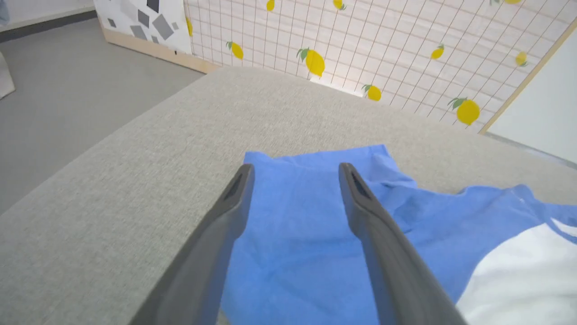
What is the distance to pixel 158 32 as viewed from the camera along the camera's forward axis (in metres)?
0.99

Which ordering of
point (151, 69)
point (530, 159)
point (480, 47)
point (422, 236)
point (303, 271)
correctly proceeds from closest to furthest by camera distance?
point (303, 271)
point (422, 236)
point (530, 159)
point (480, 47)
point (151, 69)

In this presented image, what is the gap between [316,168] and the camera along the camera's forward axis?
0.730ft

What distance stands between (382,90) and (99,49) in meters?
1.41

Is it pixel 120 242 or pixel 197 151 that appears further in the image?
pixel 197 151

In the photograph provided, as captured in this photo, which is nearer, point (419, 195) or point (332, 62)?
point (419, 195)

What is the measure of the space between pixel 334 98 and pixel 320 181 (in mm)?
195

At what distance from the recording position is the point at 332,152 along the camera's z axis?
24.6cm

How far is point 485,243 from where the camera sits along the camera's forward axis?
0.19m

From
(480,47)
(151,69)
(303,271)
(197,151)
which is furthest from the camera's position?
(151,69)

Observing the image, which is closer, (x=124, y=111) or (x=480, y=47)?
(x=480, y=47)

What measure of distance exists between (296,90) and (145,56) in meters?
1.15

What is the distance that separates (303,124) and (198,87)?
183mm

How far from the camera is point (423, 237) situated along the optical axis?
7.38 inches

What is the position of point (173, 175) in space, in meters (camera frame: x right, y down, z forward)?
(-0.108, 0.020, 0.209)

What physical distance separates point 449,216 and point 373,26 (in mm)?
721

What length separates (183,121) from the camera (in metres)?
0.27

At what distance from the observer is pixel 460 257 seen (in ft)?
0.58

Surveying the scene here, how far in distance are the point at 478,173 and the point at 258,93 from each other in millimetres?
315

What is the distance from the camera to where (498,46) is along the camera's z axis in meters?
0.64

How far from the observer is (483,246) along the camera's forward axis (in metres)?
0.18

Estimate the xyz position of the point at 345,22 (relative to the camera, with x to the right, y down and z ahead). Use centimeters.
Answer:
(19.9, -44.7, 73.9)

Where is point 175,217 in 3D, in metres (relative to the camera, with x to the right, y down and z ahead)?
(-0.091, 0.051, 0.179)
